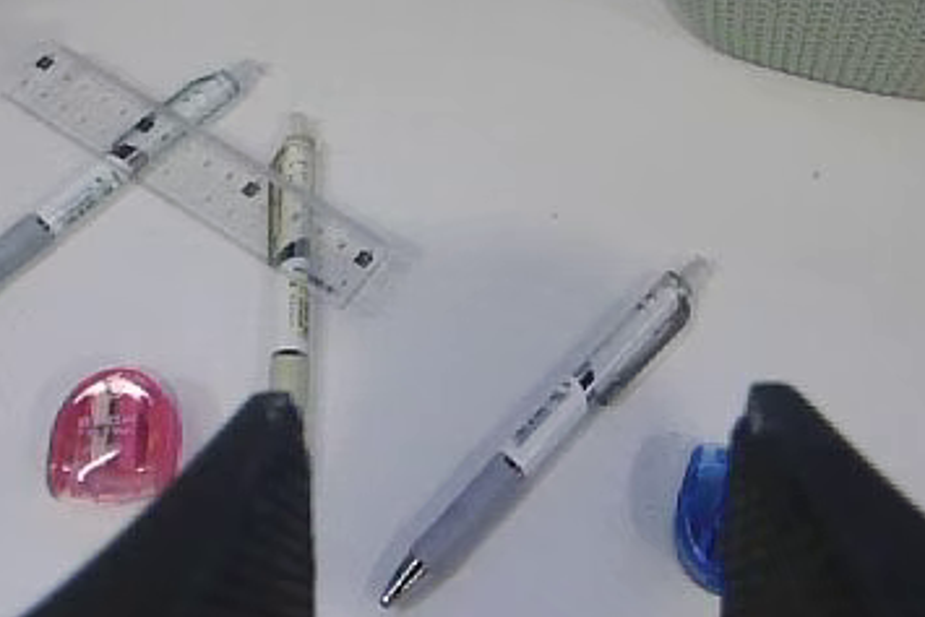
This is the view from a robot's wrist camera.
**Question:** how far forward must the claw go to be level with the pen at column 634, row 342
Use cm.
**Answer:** about 25.1 cm

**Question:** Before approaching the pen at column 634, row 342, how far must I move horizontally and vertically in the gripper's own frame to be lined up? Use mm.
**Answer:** 45 mm right / 153 mm down

